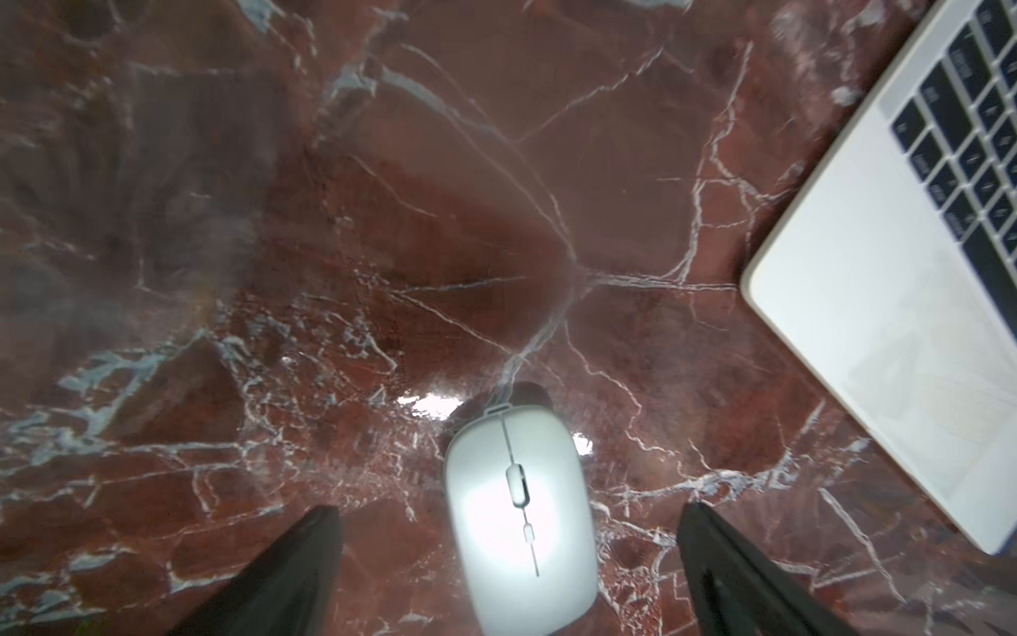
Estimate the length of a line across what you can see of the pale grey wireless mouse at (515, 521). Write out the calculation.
Physical size ≈ 5.5 cm
Opposite edges: (454, 534), (589, 507)
Size in the image = √((589 − 454)² + (534 − 507)²) = 138 px
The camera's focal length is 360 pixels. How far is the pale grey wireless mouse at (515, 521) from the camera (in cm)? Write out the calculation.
Distance from the camera = focal length × physical size ÷ size in the image = 360 × 5.5 ÷ 138 = 14.3 cm
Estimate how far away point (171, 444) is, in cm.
12.7
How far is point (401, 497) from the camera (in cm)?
15.1
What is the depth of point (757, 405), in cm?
18.2
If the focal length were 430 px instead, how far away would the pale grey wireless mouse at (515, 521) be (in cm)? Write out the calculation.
Distance from the camera = focal length × physical size ÷ size in the image = 430 × 5.5 ÷ 138 = 17.1 cm
